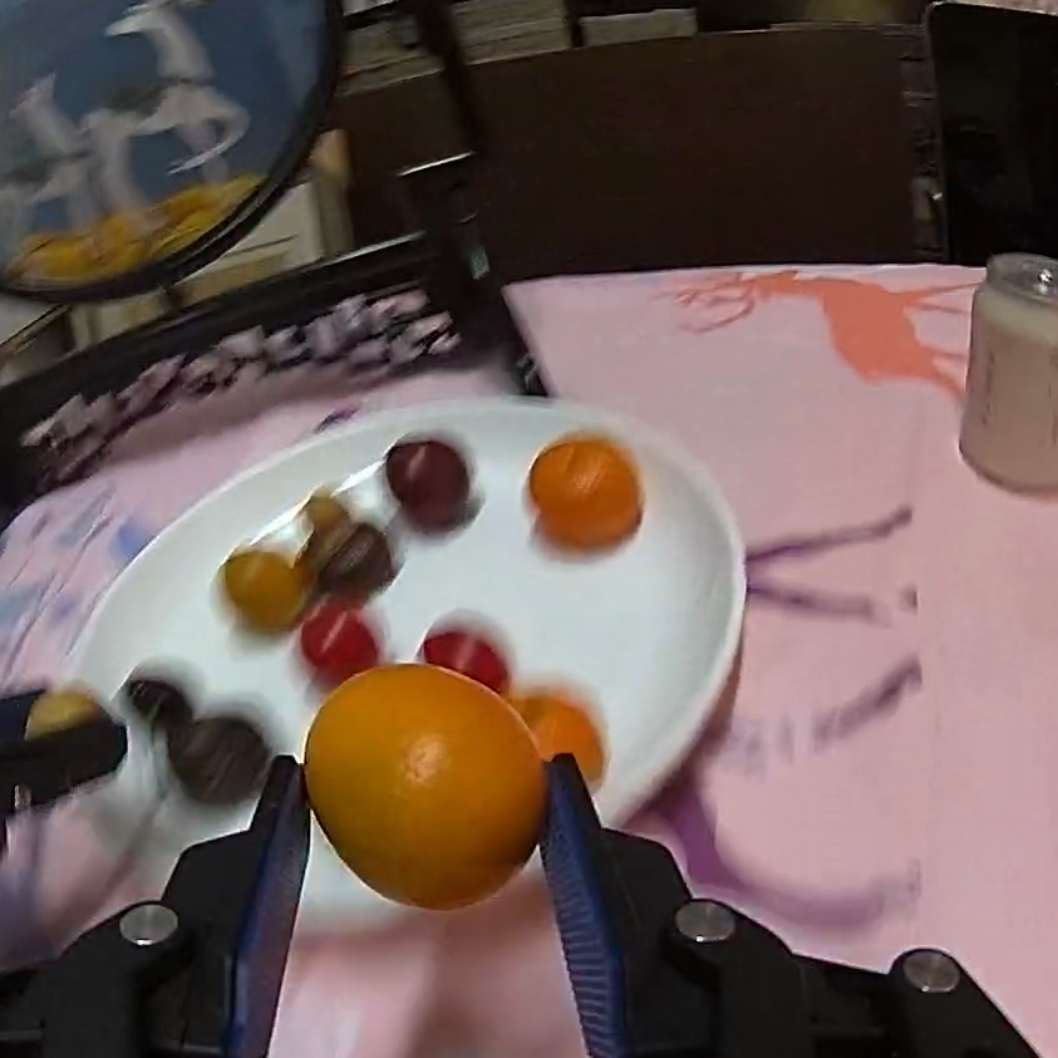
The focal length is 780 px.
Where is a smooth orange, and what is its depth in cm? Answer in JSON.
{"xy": [423, 768], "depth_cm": 10.7}
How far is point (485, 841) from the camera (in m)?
0.104
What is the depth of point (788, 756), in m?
0.214
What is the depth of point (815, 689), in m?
0.228
